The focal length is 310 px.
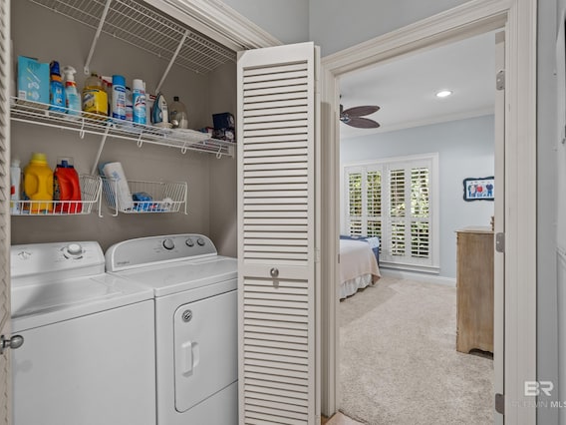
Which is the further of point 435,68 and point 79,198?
point 435,68

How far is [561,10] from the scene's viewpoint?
39.6 inches

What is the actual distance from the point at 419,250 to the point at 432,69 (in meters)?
3.02

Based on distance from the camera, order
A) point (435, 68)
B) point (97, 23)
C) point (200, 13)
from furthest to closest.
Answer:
point (435, 68), point (97, 23), point (200, 13)

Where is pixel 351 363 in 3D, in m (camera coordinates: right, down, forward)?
(0.54, 1.21, 2.48)

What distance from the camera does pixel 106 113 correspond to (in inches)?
57.1

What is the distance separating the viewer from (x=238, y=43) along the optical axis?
152 cm

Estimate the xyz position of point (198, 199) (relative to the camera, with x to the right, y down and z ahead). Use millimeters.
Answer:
(-612, -98, 2186)

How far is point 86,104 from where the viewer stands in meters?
1.42

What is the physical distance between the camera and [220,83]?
2147 mm

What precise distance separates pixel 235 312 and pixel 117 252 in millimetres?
683

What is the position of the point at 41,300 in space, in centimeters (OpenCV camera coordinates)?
(-87, 32, 107)

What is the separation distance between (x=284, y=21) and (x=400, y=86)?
244 cm

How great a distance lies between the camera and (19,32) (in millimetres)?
1379

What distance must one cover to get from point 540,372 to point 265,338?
3.72ft

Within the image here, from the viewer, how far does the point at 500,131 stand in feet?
4.47

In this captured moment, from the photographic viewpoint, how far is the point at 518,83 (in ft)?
4.13

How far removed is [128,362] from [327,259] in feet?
3.67

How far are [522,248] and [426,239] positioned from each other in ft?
13.7

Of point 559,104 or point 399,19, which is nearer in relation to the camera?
point 559,104

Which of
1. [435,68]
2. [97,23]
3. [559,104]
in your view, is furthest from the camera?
[435,68]

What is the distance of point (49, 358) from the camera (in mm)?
959
